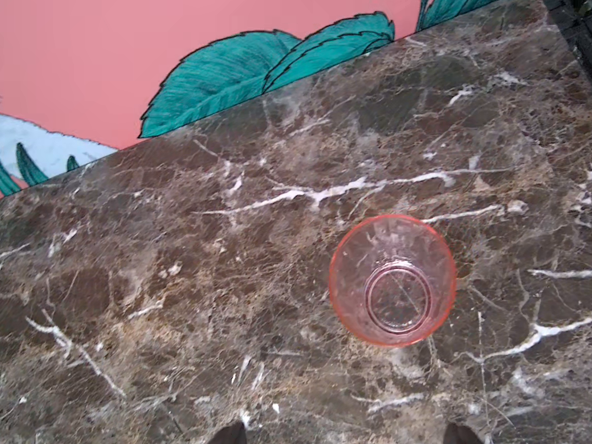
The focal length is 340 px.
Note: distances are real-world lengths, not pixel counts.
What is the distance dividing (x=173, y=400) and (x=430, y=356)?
24.5 cm

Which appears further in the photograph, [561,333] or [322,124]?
[322,124]

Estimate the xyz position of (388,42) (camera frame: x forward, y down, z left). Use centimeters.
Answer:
(40.4, -19.4, -11.2)

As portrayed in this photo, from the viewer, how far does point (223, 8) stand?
0.35 metres

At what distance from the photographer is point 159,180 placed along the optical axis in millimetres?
432

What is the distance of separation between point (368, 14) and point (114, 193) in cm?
35.0

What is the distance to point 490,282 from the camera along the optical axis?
0.27m

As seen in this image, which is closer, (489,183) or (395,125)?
(489,183)

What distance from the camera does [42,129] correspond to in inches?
17.53

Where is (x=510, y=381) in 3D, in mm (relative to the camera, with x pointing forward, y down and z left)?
(243, 118, -171)

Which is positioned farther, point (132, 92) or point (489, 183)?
point (132, 92)

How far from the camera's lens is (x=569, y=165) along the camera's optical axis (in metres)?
0.28

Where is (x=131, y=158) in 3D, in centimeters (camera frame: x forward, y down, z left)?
(45.7, -7.0, 19.7)

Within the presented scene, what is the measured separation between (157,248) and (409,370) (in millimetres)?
291

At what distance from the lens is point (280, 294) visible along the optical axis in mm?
334

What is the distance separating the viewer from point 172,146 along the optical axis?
0.44m

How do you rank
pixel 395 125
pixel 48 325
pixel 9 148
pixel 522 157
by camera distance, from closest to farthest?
pixel 522 157 → pixel 395 125 → pixel 48 325 → pixel 9 148

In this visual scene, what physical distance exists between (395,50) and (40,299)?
482mm

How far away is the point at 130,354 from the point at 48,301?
0.438ft

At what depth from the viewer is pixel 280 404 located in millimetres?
300

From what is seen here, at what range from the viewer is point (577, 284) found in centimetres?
24.8

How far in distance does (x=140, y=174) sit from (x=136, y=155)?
27mm

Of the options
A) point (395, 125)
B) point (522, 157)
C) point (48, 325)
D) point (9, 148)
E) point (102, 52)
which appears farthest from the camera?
point (9, 148)
